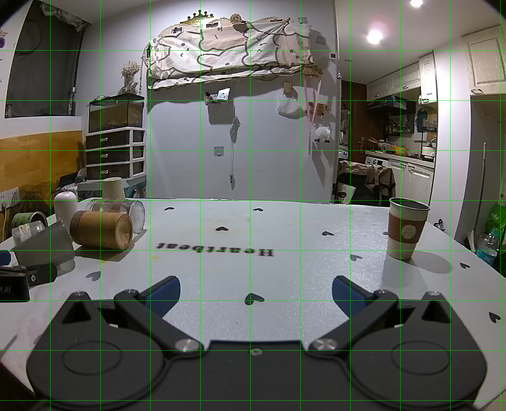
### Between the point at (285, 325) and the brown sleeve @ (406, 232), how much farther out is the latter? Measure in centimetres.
By about 11.6 cm.

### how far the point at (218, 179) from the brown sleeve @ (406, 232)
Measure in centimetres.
It comes to 113.2 cm.

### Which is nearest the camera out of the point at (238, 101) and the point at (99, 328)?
Should be the point at (99, 328).

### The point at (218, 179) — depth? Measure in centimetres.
Approximately 134.8 cm.

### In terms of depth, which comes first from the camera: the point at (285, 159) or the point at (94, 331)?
the point at (94, 331)

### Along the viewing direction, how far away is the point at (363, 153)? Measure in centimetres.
Approximately 323.2 cm.

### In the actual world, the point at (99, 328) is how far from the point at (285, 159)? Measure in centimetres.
They're about 131.3 cm apart.

